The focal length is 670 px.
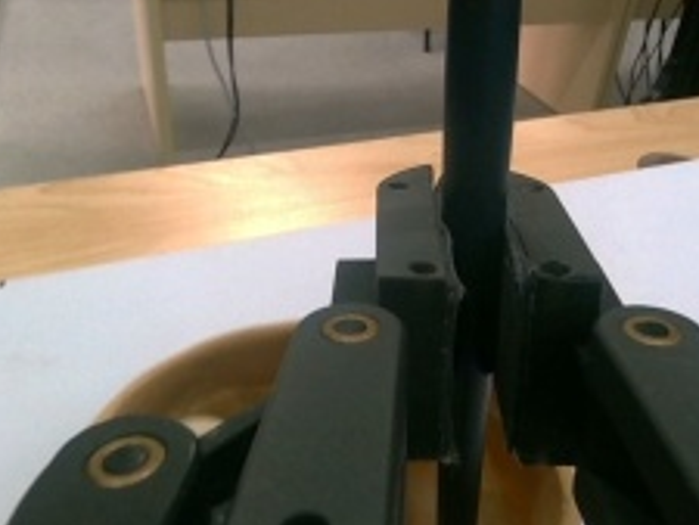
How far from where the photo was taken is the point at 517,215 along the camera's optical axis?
0.095 m

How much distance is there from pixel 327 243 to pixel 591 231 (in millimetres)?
118

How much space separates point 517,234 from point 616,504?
3.5cm

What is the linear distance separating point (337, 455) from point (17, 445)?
6.63 inches

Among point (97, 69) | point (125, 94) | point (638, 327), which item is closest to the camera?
point (638, 327)

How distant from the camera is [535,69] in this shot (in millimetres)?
2033

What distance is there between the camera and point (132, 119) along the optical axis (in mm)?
1847

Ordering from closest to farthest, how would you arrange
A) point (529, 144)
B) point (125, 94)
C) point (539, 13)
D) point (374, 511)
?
point (374, 511) < point (529, 144) < point (539, 13) < point (125, 94)

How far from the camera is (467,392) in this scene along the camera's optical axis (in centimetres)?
9.9

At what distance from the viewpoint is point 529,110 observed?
201.4 centimetres

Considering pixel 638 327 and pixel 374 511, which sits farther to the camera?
pixel 638 327

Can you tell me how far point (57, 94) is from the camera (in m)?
1.948

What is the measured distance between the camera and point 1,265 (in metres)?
0.285

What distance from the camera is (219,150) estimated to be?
1705 millimetres

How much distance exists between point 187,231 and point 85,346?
0.309 feet

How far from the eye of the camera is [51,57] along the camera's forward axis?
216.1cm

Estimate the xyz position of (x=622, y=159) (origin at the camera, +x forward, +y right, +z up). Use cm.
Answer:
(38.8, 16.3, 6.1)

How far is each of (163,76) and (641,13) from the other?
1.199m

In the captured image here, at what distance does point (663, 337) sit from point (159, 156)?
1673 millimetres

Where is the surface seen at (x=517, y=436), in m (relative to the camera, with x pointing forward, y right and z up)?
(0.084, 0.021, -0.022)

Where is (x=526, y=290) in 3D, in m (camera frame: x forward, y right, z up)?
(0.079, 0.021, -0.003)

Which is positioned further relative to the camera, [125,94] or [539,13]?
[125,94]

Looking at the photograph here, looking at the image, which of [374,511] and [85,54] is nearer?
[374,511]
